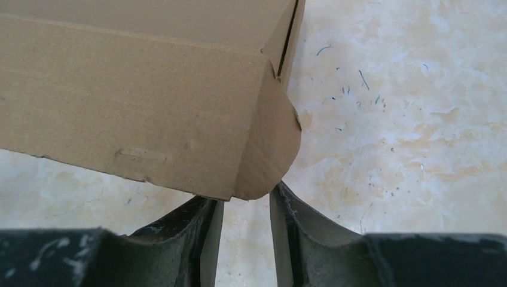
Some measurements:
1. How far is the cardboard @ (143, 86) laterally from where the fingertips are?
0.038 m to the left.
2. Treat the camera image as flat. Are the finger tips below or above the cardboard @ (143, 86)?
Below.
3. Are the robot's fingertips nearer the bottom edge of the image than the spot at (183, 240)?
No.
